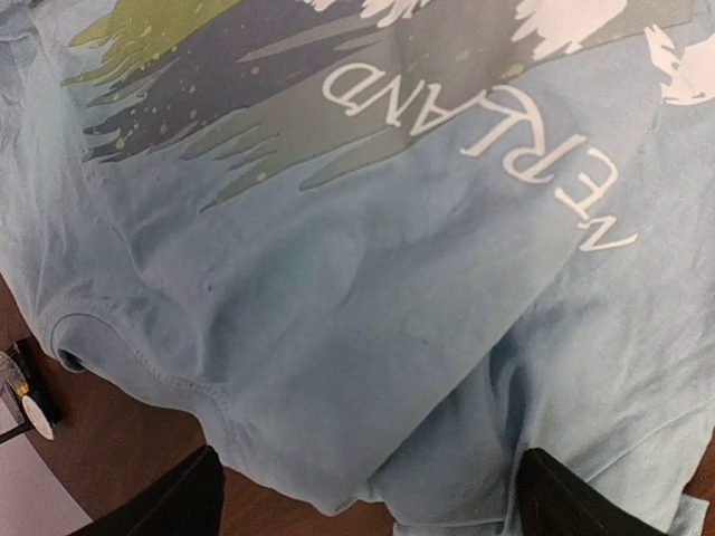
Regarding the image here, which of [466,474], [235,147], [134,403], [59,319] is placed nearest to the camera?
[466,474]

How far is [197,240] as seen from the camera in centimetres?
11.6

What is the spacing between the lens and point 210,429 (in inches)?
4.65

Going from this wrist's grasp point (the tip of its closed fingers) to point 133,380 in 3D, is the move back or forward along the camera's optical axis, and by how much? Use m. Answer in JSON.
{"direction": "forward", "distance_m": 0.025}

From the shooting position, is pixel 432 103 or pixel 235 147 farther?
pixel 235 147

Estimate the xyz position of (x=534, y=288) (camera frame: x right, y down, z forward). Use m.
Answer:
(0.036, 0.002, 0.076)

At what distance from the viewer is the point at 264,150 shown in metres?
0.111

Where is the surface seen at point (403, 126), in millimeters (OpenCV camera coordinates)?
(10, -40, 94)

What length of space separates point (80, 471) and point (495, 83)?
37.9 cm

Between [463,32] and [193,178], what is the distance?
0.324ft

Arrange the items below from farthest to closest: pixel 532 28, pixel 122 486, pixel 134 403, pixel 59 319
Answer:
1. pixel 122 486
2. pixel 134 403
3. pixel 59 319
4. pixel 532 28

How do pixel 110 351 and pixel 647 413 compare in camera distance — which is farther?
pixel 110 351

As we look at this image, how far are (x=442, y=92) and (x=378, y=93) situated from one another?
0.77 inches

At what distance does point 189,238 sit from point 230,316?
0.117 feet

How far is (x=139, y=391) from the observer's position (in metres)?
0.119

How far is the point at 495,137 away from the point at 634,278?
0.195 feet

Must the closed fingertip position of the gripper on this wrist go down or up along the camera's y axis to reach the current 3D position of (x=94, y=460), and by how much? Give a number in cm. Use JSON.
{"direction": "down", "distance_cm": 8.5}

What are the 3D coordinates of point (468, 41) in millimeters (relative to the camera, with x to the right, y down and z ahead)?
(27, -63, 84)

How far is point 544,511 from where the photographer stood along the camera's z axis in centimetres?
7.5

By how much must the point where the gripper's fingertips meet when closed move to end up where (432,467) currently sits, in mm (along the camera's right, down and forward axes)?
(17, -1, 1)

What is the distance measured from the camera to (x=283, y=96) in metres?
0.107

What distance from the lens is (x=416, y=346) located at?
0.084 m

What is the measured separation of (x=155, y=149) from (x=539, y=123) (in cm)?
12.9

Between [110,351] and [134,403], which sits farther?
[134,403]

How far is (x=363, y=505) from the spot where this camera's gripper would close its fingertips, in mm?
70

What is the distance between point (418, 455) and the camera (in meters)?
0.095

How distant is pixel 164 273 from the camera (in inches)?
4.75
